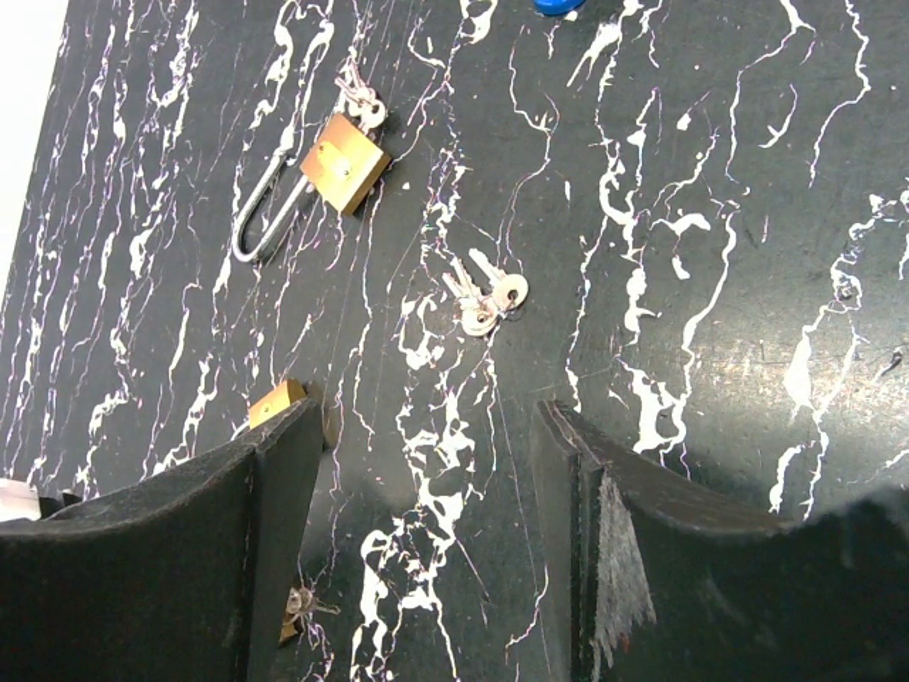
the brass padlock at (345,162) L/R of the fingertips: left
forward gap from the fingertips along the gripper's axis to the brass padlock at (345,162): 22.0 centimeters
